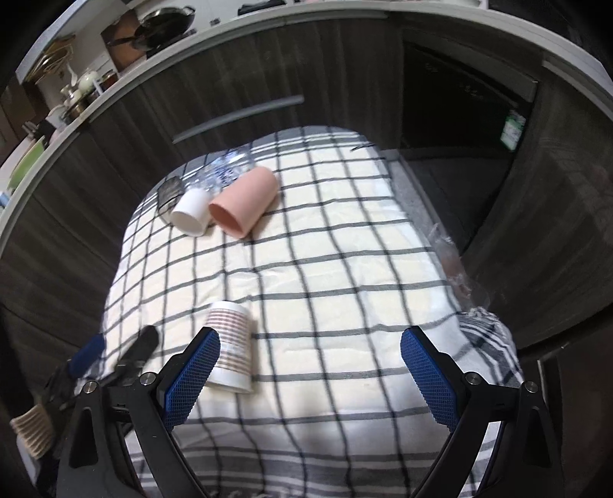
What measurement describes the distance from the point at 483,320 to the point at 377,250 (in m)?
0.164

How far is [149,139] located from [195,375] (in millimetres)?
1118

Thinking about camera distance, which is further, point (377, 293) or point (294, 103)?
point (294, 103)

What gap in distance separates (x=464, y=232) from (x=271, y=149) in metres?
0.588

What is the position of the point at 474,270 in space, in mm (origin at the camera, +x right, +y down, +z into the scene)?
(486, 18, 578)

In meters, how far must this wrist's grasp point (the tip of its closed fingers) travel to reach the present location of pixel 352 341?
0.140

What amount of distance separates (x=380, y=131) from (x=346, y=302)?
3.015ft

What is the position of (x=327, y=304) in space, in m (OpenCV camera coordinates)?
(0.021, 0.048, 0.279)

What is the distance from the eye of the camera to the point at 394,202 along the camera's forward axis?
1.110 ft

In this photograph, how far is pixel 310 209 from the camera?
359 millimetres

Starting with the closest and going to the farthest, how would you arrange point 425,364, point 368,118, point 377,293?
point 425,364, point 377,293, point 368,118

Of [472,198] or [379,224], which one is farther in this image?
[472,198]

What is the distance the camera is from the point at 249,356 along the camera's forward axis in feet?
0.771

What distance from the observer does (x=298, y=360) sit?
25.0cm

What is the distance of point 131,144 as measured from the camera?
0.742 meters

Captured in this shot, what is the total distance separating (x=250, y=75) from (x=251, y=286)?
798 millimetres

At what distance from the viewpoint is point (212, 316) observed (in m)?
0.236

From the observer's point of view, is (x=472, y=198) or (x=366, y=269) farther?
(x=472, y=198)

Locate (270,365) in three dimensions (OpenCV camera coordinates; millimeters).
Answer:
(-45, 116, 251)

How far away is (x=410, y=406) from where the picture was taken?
0.199 meters

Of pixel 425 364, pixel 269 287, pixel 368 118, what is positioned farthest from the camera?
pixel 368 118

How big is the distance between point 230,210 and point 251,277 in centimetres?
9.7

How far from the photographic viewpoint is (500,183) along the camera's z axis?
0.379 m

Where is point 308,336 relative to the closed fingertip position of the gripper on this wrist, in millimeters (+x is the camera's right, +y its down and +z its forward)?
(-2, 47, 133)

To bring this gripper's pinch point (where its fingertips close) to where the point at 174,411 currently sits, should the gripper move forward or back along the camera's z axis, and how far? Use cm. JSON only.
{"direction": "back", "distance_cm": 6.7}

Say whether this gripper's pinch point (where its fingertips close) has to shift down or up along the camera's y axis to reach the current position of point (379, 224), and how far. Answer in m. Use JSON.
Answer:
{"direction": "up", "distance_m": 0.093}

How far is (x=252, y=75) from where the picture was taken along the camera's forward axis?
2.084 ft
